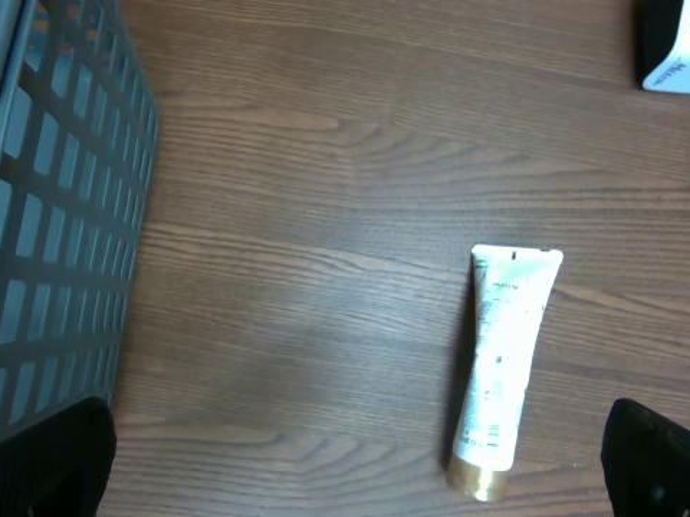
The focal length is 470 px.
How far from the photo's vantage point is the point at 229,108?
0.425m

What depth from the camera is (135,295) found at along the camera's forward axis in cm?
39.9

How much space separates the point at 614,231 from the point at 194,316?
0.401 m

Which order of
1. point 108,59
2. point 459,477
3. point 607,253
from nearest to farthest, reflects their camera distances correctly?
point 108,59 < point 459,477 < point 607,253

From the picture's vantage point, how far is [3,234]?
175 millimetres

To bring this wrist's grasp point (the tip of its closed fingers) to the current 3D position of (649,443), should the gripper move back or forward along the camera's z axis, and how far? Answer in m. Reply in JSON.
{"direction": "back", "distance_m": 0.020}

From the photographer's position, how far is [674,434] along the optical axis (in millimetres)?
73

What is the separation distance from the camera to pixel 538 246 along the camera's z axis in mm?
439

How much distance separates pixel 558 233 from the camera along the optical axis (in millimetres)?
443

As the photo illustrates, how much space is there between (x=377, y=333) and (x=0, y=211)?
29.9 cm

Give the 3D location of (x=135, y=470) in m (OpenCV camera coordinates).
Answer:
(-0.172, 0.175, 0.383)

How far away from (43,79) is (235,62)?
264 millimetres

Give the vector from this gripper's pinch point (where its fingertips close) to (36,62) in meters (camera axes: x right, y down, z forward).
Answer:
(-0.124, -0.113, 0.092)

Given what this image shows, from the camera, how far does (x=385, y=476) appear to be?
1.317ft

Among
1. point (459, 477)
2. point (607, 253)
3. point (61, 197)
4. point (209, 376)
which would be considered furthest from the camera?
point (607, 253)

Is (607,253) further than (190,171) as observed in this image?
Yes

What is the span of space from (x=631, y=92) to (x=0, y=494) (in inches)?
22.20

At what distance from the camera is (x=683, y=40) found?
0.410m

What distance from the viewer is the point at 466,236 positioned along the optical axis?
1.421ft

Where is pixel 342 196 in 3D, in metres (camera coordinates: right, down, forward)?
(-0.002, -0.057, 0.426)

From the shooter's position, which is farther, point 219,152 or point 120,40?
point 219,152

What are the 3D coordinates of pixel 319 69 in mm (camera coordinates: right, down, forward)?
(-24, -177, 438)

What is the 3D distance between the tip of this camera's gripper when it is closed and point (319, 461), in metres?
0.334

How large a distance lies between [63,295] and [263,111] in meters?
0.254

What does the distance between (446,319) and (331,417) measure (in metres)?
0.133

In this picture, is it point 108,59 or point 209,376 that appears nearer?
point 108,59

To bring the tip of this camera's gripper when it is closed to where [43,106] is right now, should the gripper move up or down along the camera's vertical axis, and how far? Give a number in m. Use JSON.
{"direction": "up", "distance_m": 0.097}
